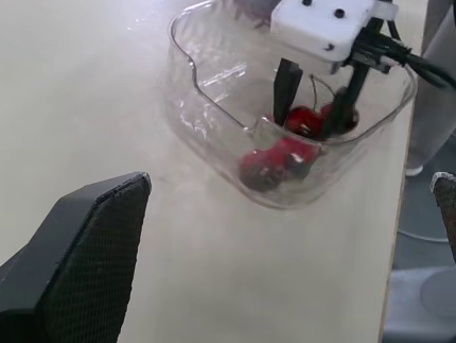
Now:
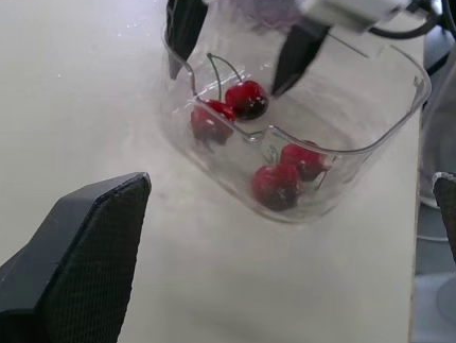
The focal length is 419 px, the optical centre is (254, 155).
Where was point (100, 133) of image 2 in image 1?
[107, 119]
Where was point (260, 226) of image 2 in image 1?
[251, 211]
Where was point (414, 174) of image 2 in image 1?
[400, 166]
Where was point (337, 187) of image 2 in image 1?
[326, 178]
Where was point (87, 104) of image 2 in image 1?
[96, 92]
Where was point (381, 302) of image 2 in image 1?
[359, 284]
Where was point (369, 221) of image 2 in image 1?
[354, 211]
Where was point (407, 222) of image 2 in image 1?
[390, 214]
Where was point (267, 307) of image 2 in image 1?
[253, 283]
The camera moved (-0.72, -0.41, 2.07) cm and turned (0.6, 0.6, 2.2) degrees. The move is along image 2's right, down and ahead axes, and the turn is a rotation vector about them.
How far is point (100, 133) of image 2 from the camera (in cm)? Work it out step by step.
In image 1: (107, 119)
Lens distortion: small
With the camera's turn undone = (107, 119) rotated by (-0.6, -0.6, -2.2) degrees = (101, 129)
Shift in y = 129 − 133 = -4 px, too small to triangulate
Depth ≈ 27.9 cm
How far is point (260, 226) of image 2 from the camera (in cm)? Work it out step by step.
In image 1: (251, 211)
Lens distortion: small
With the camera's turn undone = (251, 211) rotated by (-0.6, -0.6, -2.2) degrees = (249, 216)
Shift in x = 249 − 260 = -11 px
Pixels from centre = 249 − 254 = -5 px
Depth = (focal length × move right − pixels from centre × move ahead) / shift = (419 × (-0.72) − (-5) × 2.07) / (-11) = (-301.68 − (-10.35)) / (-11) = -291.33 / (-11) = 26.5 cm
